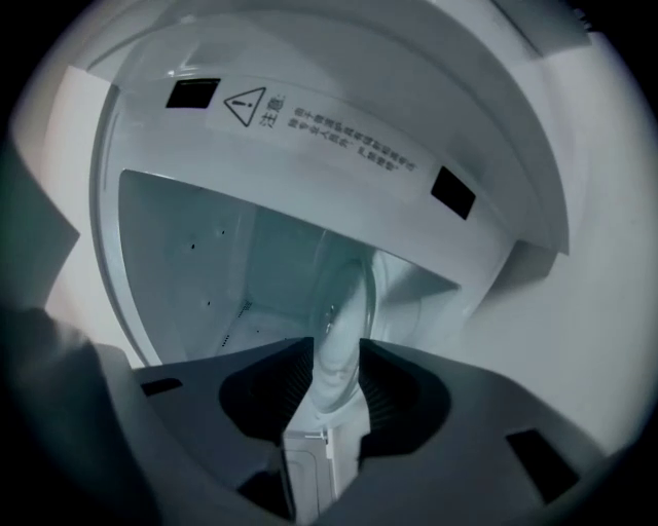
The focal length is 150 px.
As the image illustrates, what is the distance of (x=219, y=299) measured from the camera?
23.1cm

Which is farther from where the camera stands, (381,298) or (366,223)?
(381,298)

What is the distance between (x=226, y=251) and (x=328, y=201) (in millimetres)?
239

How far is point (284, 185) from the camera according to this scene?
0.145 feet

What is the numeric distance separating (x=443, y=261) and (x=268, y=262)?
12.38 inches

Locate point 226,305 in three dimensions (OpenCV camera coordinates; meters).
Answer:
(-0.198, 0.086, 0.258)

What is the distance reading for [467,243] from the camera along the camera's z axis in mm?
57

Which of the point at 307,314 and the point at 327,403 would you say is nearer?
the point at 327,403

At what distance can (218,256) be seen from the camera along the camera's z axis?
0.203 m

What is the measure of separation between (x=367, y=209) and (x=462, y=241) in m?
0.047

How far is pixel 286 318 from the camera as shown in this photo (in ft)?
1.200

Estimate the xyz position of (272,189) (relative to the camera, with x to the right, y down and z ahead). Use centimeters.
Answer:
(-1.8, -2.2, 4.4)

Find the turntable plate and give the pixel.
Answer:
(344, 307)

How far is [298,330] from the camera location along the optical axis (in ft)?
1.159

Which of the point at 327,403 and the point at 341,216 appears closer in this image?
the point at 341,216

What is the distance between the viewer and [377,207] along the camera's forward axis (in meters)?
0.049

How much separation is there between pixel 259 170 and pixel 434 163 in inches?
2.31

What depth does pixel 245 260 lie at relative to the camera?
0.955ft

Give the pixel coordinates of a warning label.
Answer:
[330, 127]
